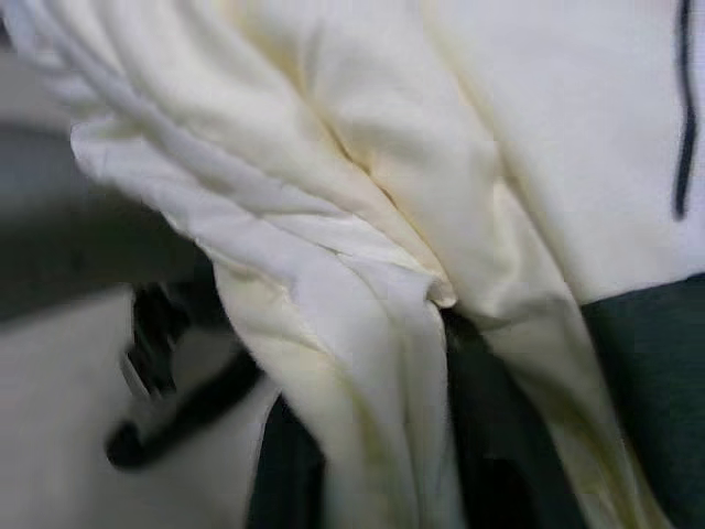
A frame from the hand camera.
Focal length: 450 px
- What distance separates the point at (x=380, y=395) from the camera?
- 2.4 inches from the camera.
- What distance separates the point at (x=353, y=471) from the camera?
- 2.3 inches from the camera.
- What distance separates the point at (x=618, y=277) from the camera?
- 3.2 inches from the camera.
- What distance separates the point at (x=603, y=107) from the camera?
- 3.4 inches from the camera.
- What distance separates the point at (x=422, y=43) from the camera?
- 3.3 inches from the camera.
